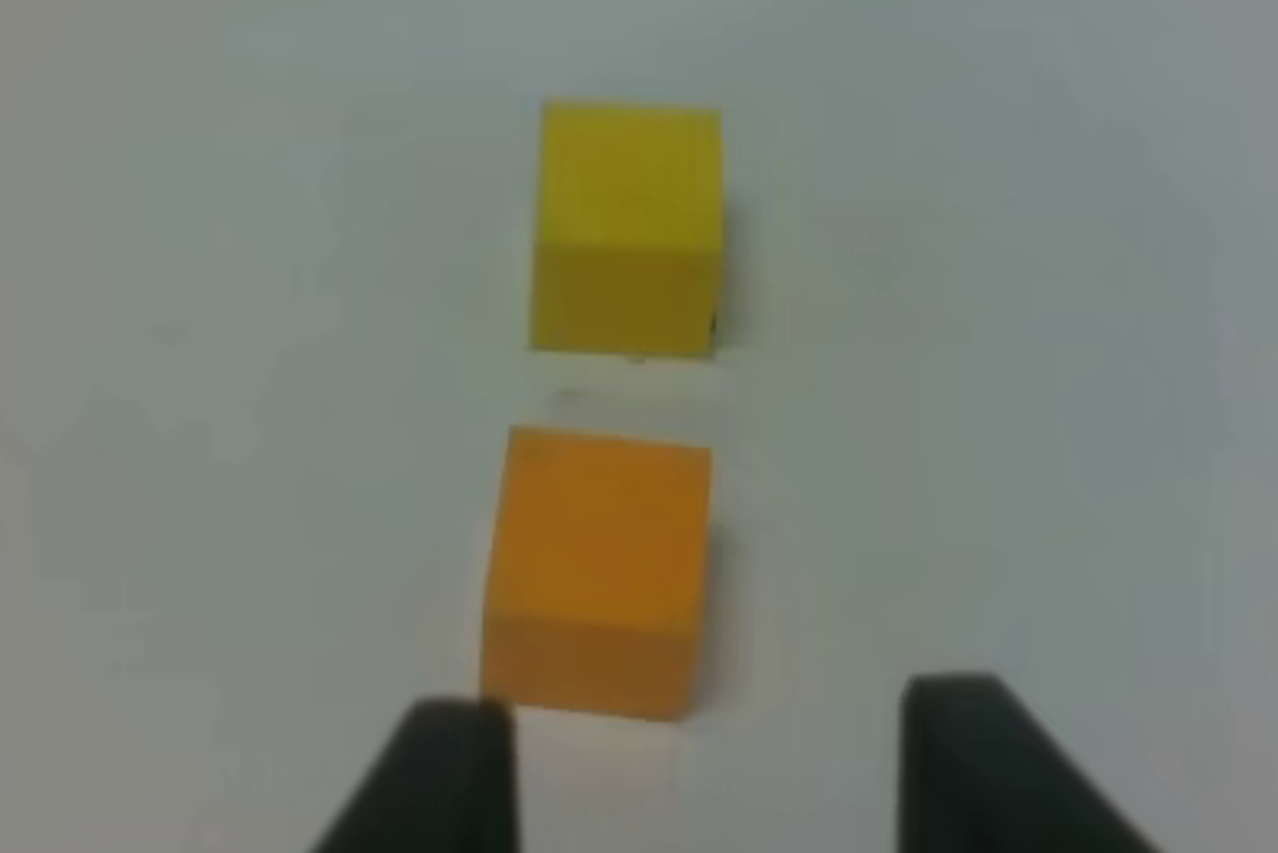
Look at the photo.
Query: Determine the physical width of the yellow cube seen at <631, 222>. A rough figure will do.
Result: approximately 4 cm
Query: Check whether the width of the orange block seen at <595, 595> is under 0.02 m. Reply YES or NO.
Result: NO
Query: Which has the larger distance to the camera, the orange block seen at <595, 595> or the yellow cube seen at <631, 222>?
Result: the yellow cube
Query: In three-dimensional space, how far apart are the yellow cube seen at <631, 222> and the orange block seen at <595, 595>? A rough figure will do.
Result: approximately 9 cm
